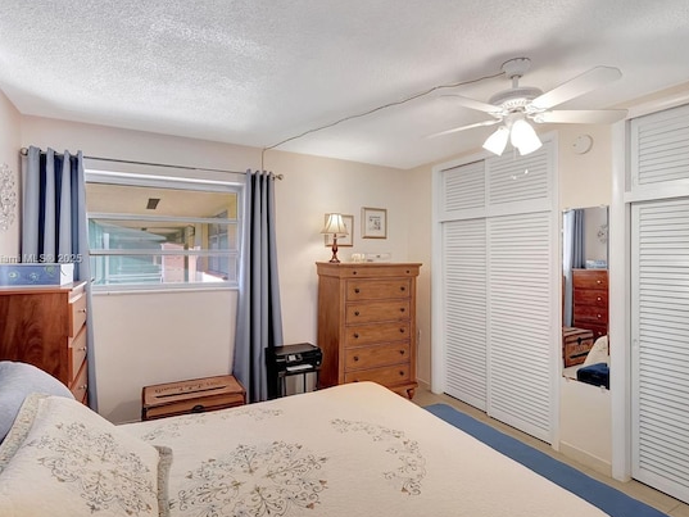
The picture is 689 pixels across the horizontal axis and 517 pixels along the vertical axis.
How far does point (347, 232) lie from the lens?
3.78 m

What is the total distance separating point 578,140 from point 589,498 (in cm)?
232

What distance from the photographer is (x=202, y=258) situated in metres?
3.31

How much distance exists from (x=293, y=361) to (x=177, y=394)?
3.06ft

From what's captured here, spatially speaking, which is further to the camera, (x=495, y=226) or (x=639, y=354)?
(x=495, y=226)

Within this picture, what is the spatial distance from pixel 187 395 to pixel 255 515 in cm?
182

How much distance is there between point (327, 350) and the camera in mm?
3407

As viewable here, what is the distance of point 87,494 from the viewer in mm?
826

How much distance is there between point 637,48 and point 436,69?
3.07ft

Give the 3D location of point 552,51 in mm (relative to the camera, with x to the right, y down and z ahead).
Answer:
(1020, -1019, 1812)

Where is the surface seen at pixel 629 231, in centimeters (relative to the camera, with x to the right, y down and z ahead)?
(189, -18, 247)

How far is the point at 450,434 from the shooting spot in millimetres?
1644

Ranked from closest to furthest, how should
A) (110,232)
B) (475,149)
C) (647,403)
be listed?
1. (647,403)
2. (110,232)
3. (475,149)

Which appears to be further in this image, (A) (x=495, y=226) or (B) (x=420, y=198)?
(B) (x=420, y=198)

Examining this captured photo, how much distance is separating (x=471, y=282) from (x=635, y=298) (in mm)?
1322

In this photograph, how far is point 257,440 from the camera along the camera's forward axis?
59.6 inches

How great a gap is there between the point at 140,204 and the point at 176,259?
57 centimetres

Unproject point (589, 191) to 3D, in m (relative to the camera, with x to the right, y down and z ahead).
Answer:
(1.75, -0.48, 2.64)

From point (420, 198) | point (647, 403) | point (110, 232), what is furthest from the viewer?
point (420, 198)

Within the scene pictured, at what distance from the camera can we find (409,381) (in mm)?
3547

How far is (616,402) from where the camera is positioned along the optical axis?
2.46m

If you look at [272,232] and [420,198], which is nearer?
[272,232]

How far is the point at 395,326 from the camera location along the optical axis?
3495 millimetres
